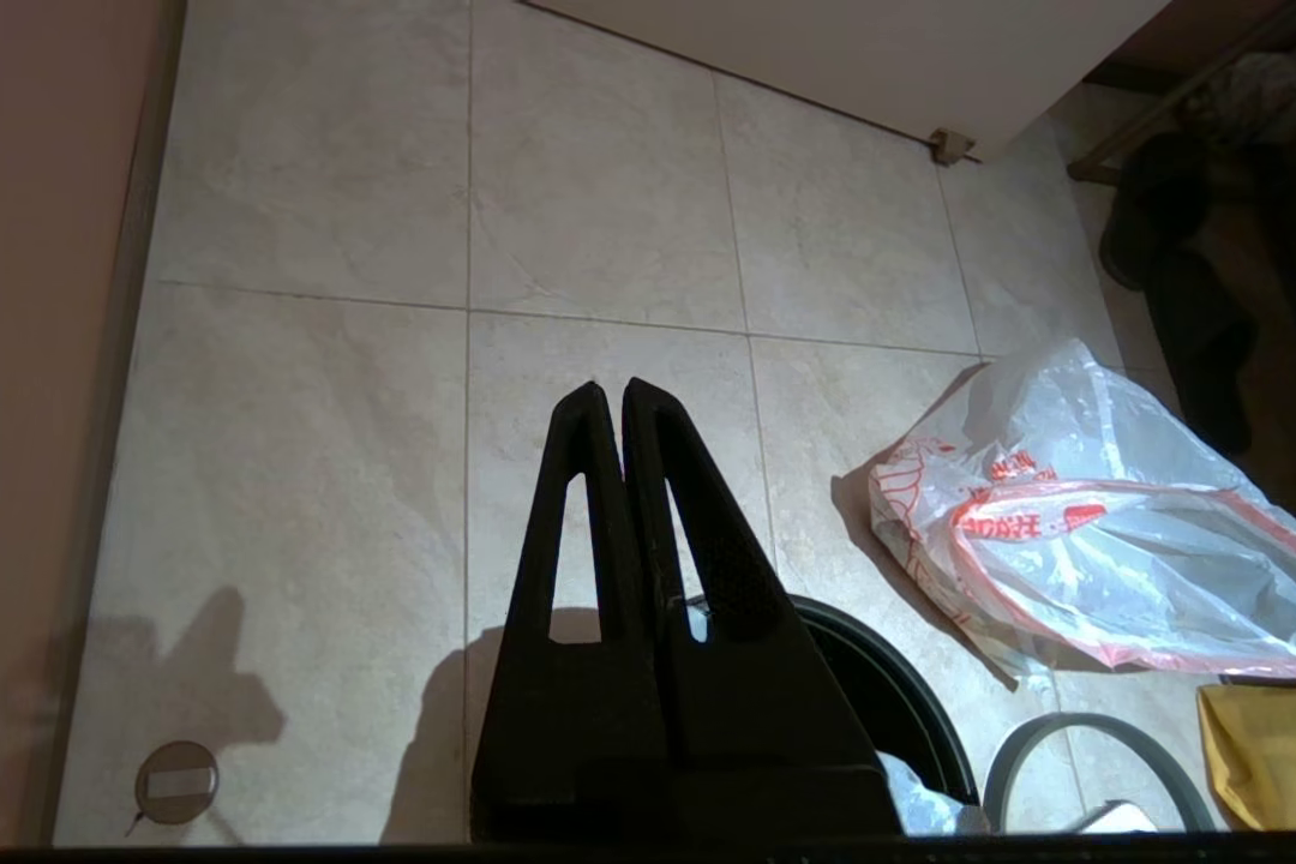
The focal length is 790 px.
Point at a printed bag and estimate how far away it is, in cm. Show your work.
Location: (1085, 540)
Endpoints: (1005, 675), (1203, 441)
Apparent size = √((1203 - 1005)² + (675 - 441)²) = 307 px
True size ≈ 27.7 cm
Distance from the camera = focal length × true size / apparent size = 790 × 27.7 / 307 = 71.3 cm
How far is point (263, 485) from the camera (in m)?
0.69
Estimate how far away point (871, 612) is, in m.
0.77
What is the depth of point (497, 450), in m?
0.76
